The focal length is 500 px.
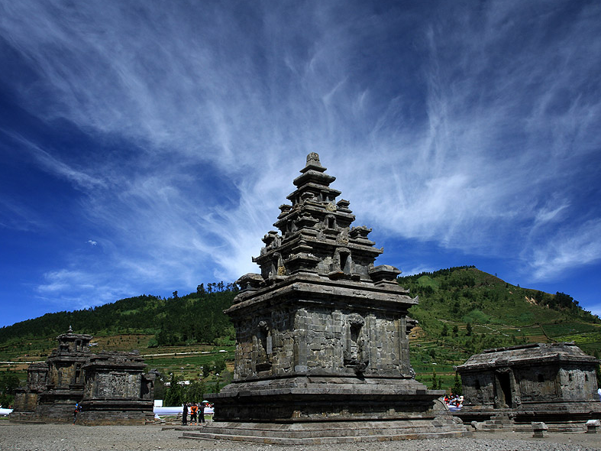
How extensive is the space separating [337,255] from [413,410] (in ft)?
23.2

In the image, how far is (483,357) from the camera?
35974 mm

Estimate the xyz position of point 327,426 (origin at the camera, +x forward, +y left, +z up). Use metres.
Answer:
(17.56, -0.96, -7.04)

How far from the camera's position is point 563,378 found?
1182 inches

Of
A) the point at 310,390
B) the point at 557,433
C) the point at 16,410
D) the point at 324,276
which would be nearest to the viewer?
the point at 310,390

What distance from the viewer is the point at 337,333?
777 inches

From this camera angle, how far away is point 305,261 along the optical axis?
20.2 m

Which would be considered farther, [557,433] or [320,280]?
[557,433]

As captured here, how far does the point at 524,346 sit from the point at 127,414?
29549 millimetres

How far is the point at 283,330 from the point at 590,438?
51.9 feet

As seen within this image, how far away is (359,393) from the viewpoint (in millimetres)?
18400

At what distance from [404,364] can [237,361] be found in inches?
288

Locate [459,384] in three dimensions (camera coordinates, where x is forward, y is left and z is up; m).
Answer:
(60.96, -19.28, -19.26)

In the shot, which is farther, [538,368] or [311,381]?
[538,368]

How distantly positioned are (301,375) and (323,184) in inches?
407

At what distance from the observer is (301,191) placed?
82.3 feet

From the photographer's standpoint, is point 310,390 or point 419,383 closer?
point 310,390

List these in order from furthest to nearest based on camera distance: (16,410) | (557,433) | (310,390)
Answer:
1. (16,410)
2. (557,433)
3. (310,390)

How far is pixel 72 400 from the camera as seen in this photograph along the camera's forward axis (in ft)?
143

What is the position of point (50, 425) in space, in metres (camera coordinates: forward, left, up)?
(39.12, 19.47, -15.55)

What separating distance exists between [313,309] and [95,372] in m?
26.1

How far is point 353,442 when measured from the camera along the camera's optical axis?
1738 cm

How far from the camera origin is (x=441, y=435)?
19815 mm
